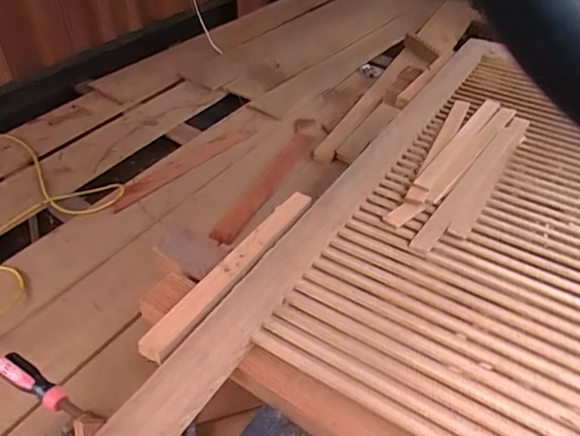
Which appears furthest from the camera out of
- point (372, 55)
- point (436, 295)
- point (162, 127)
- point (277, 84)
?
point (372, 55)

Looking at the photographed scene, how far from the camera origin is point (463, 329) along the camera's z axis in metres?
0.624

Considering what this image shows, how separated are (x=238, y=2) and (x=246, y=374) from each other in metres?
2.041

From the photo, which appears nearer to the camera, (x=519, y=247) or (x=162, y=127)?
(x=519, y=247)

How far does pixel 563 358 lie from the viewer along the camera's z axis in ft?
1.941

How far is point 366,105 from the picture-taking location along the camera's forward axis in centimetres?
174.5

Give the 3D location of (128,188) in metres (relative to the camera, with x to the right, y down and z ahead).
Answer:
(-0.472, -0.086, 1.412)

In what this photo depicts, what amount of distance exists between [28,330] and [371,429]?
872 mm

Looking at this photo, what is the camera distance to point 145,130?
5.428 feet

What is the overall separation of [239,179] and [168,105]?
0.462m

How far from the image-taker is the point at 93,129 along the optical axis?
5.540 feet

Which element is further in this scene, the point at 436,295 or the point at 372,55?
the point at 372,55

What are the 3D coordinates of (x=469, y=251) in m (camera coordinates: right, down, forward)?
(0.267, 0.050, 0.718)

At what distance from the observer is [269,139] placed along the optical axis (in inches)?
66.59

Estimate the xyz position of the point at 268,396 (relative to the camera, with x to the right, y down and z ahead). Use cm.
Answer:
(-2.6, 22.0, 59.4)

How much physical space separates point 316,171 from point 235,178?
273 mm

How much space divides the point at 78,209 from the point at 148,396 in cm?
100.1

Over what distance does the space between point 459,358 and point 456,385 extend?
3.8cm

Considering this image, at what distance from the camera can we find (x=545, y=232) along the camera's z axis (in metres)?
0.756

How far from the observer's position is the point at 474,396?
554 millimetres

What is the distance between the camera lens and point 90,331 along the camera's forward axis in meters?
1.087

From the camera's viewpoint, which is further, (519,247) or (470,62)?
(470,62)

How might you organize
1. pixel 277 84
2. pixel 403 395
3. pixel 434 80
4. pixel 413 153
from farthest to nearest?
pixel 277 84
pixel 434 80
pixel 413 153
pixel 403 395
